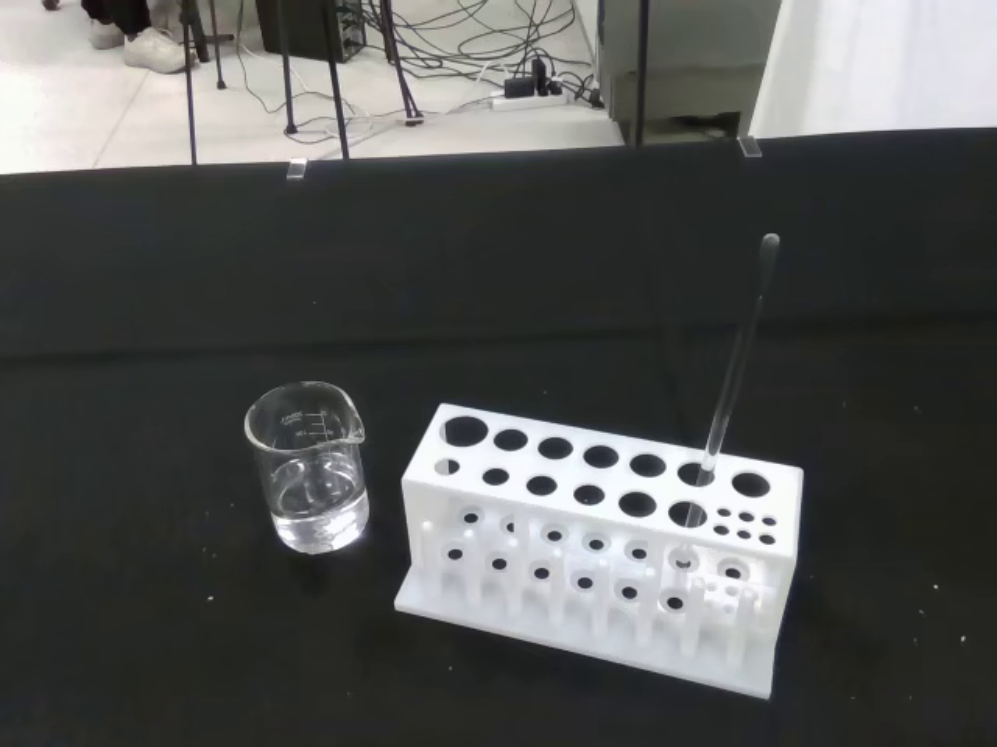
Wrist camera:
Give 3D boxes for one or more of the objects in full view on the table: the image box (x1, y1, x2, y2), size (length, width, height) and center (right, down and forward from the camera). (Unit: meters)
white test tube rack: [396, 405, 802, 697], [0.227, 0.101, 0.091], [0.059, 0.104, 0.579] m
clear glass beaker: [245, 381, 369, 554], [0.071, 0.067, 0.096], [-0.123, 0.064, 0.629] m

